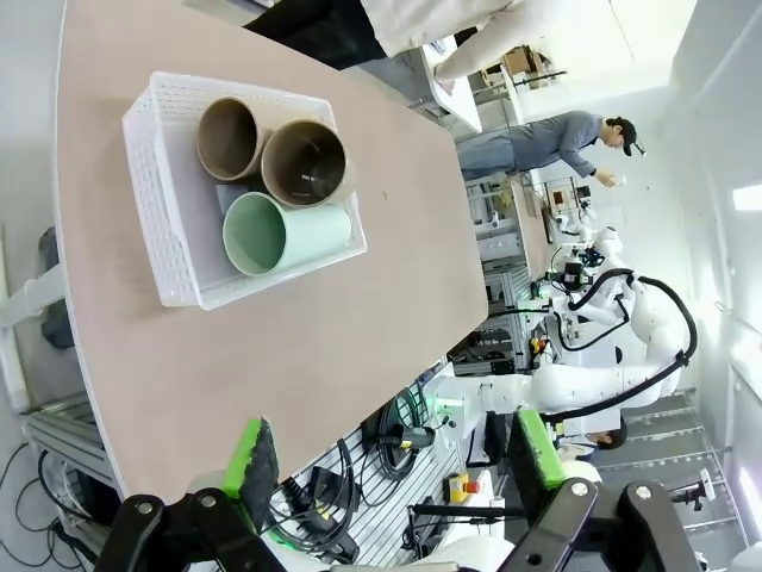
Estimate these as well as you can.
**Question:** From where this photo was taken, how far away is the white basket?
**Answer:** I'd say 34.2 cm.

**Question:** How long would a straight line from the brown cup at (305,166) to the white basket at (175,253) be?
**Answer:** I'd say 16.8 cm.

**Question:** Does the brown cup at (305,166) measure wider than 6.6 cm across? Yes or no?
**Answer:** Yes

